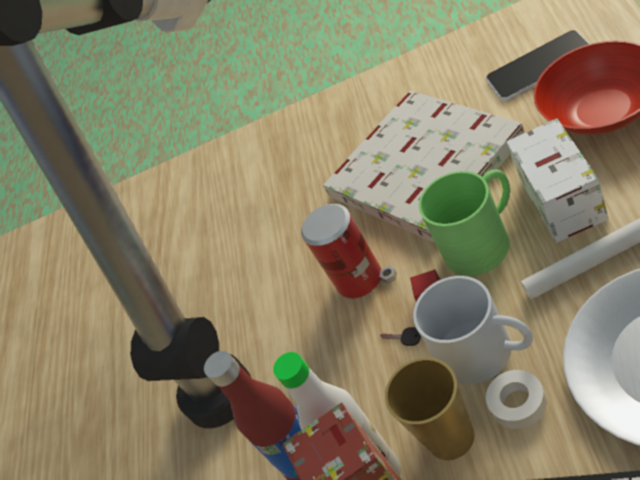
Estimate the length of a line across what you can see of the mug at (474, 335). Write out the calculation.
True size ~ 12.3 cm
Edges: (428, 287), (504, 366)
Size in pixels = sqrt((504 - 428)**2 + (366 - 287)**2) = 110 px
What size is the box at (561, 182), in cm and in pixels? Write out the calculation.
True size ~ 14.2 cm
Edges: (531, 130), (587, 228)
Size in pixels = sqrt((587 - 531)**2 + (228 - 130)**2) = 113 px
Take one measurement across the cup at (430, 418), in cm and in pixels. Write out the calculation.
True size ~ 11.5 cm
Edges: (410, 361), (444, 459)
Size in pixels = sqrt((444 - 410)**2 + (459 - 361)**2) = 104 px
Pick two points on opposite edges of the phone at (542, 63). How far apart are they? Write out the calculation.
True size ~ 15.0 cm
Edges: (493, 89), (586, 41)
Size in pixels = sqrt((586 - 493)**2 + (89 - 41)**2) = 105 px
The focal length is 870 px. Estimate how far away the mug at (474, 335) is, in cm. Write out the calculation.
Depth = focal length * true size / size in pixels = 870 * 12.3 / 110 = 97.3 cm
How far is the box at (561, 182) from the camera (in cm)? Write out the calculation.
Depth = focal length * true size / size in pixels = 870 * 14.2 / 113 = 109.3 cm
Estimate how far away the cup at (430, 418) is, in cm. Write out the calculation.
Depth = focal length * true size / size in pixels = 870 * 11.5 / 104 = 96.2 cm
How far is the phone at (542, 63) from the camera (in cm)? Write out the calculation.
Depth = focal length * true size / size in pixels = 870 * 15.0 / 105 = 124.3 cm
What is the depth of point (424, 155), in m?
1.222
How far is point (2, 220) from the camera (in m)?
3.415
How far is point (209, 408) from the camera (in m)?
1.077
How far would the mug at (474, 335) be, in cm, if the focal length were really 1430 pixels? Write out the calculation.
Depth = focal length * true size / size in pixels = 1430 * 12.3 / 110 = 159.9 cm
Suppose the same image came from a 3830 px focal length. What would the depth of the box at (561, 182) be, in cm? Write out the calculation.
Depth = focal length * true size / size in pixels = 3830 * 14.2 / 113 = 481.3 cm
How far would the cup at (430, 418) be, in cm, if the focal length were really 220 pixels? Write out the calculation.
Depth = focal length * true size / size in pixels = 220 * 11.5 / 104 = 24.3 cm
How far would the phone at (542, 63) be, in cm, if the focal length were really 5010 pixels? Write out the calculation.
Depth = focal length * true size / size in pixels = 5010 * 15.0 / 105 = 715.7 cm
